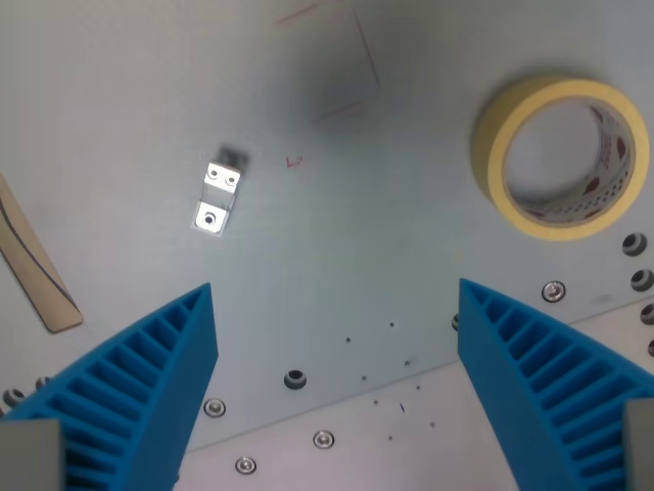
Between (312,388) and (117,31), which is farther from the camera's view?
(312,388)

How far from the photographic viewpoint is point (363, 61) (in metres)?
0.405

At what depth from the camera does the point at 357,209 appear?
0.440m

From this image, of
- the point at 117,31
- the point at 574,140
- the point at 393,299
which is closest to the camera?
the point at 117,31

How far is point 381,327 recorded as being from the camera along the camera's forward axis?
18.59 inches

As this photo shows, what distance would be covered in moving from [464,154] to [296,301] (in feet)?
0.529

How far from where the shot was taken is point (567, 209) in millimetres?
417

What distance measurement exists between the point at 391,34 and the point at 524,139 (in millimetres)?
115

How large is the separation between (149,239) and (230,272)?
0.203ft

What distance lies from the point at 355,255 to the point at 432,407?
0.144 meters

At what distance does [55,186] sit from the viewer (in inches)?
17.00

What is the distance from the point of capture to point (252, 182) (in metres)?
0.432

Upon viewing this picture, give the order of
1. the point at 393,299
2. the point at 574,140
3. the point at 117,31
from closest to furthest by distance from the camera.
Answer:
the point at 117,31 < the point at 574,140 < the point at 393,299

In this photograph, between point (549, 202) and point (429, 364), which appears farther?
point (429, 364)

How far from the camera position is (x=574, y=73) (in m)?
0.410

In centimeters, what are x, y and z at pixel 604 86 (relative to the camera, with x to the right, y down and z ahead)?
(16.1, -9.7, 36.6)

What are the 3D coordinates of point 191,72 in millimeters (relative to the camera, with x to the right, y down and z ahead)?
(-91, -117, 406)

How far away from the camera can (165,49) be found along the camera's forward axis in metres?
0.401

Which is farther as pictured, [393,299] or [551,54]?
[393,299]

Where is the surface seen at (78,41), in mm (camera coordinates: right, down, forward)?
(-161, -135, 398)

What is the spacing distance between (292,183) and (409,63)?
112 mm

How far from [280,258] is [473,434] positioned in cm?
21.6

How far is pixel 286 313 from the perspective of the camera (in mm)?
467
